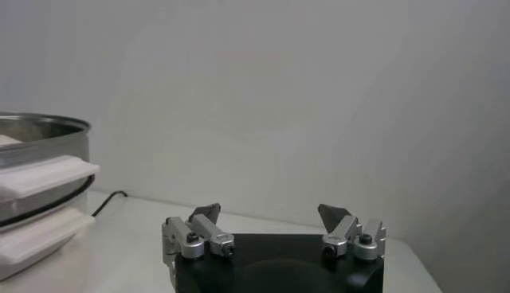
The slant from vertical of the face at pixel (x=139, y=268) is 90°.
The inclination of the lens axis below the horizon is 13°.
